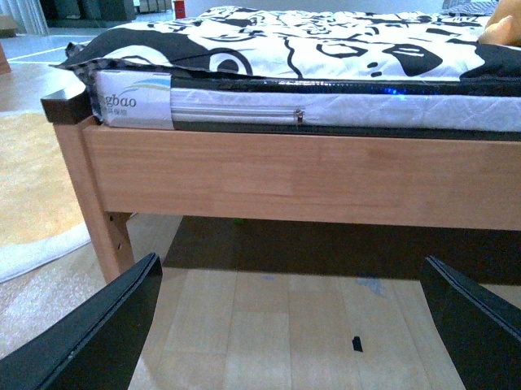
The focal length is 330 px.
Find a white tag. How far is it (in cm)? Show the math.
Location: (134, 97)
Endpoints: (98, 98), (169, 101)
Apparent span = √((169 − 98)² + (101 − 98)²) = 71 px
True span ≈ 11.4 cm
Depth = focal length × true span / apparent span = 330 × 11.4 / 71 = 53.0 cm
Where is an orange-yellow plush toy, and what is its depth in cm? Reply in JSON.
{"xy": [503, 26], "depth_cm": 57.6}
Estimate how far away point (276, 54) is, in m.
0.505
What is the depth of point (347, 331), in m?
0.683
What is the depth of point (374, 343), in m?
0.659
